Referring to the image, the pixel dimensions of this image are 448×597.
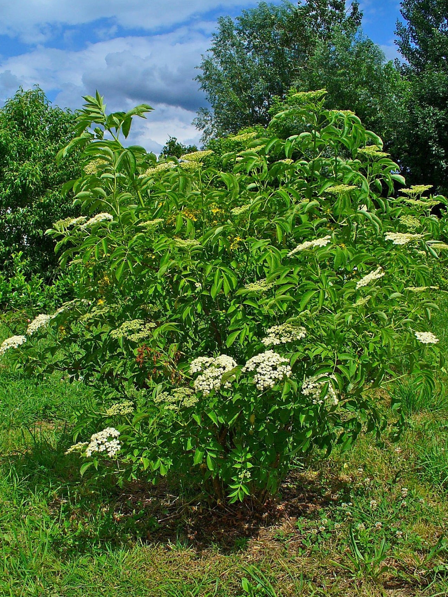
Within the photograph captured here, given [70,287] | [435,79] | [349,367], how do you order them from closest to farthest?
[349,367], [70,287], [435,79]

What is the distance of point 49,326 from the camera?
9.23ft

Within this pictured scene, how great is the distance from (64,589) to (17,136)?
7318 mm

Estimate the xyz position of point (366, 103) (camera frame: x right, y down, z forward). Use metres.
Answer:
(4.96, -6.74, 16.67)

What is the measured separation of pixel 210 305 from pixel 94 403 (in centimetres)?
198

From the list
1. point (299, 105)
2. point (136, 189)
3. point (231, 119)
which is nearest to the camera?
point (136, 189)

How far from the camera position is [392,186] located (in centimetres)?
230

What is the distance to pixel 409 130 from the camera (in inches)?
579

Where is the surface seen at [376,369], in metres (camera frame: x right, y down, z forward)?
(0.64, 0.30, 2.02)

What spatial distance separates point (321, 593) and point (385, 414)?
1.75m

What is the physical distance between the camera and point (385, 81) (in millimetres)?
16976

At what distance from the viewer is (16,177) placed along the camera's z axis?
7.43 metres

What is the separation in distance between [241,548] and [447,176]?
15.2m

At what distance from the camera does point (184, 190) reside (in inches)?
87.1

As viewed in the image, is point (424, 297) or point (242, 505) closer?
point (424, 297)

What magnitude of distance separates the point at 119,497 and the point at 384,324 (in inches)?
72.5

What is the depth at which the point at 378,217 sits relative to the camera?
2.50m

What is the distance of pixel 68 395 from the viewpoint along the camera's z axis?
4077mm

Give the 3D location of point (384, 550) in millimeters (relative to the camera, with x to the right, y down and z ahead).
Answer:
(740, 1163, 2236)

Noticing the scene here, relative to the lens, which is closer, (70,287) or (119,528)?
(119,528)

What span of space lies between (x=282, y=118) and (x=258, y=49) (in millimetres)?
26995

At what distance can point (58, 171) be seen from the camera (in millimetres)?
7897

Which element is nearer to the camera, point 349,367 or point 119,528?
point 349,367
